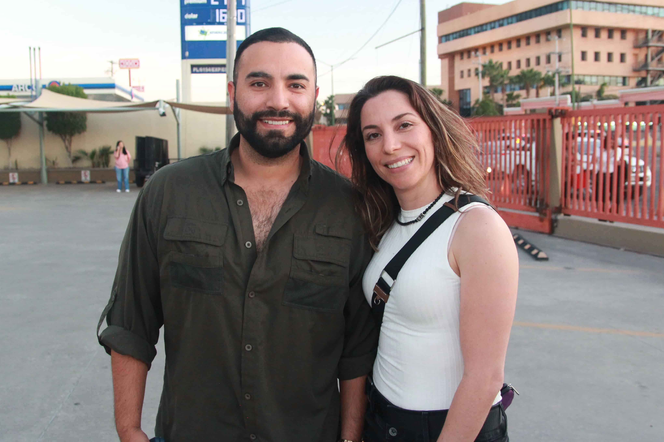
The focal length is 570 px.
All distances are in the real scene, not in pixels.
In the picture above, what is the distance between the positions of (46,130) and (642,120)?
73.9 feet

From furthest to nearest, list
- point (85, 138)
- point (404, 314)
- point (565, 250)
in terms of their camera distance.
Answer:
1. point (85, 138)
2. point (565, 250)
3. point (404, 314)

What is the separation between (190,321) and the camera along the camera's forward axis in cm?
181

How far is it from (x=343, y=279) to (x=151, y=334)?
70cm

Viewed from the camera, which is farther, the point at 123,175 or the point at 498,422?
the point at 123,175

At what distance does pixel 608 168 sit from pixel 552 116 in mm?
1234

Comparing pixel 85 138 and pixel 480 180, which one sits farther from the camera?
pixel 85 138

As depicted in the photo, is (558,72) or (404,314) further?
(558,72)

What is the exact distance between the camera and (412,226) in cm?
181

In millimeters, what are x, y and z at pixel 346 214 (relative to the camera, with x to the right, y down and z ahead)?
(50, -23, 1964)

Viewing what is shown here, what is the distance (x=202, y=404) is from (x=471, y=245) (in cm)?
99

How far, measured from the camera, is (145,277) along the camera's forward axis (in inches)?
74.3

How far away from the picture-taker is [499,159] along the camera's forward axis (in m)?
10.1

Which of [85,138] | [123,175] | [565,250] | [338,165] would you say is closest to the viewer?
[338,165]

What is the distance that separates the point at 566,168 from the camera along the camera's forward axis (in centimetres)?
877

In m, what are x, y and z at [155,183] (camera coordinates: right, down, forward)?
(-0.61, -0.13, 1.92)

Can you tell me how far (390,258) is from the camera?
1799 millimetres

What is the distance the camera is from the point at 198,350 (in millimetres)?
1817

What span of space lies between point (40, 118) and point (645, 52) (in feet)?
257

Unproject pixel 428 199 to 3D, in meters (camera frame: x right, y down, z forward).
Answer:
(0.31, -0.07, 1.84)

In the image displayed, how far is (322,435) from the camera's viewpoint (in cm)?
191

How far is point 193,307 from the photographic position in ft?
5.90

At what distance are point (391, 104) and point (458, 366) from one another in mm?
842
